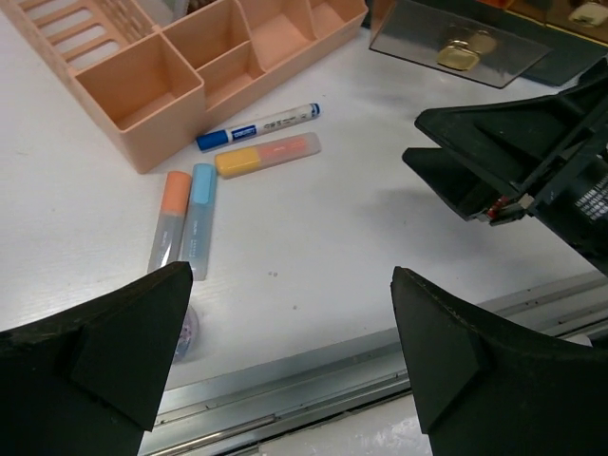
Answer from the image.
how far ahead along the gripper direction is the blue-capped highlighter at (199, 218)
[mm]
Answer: Around 158 mm
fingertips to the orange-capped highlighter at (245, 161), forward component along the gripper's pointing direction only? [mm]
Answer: Around 219 mm
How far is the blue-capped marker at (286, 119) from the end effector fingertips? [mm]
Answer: Around 299 mm
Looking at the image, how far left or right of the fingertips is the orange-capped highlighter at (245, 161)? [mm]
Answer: Left 56 mm
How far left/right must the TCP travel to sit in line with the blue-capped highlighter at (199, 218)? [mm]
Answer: Left 97 mm
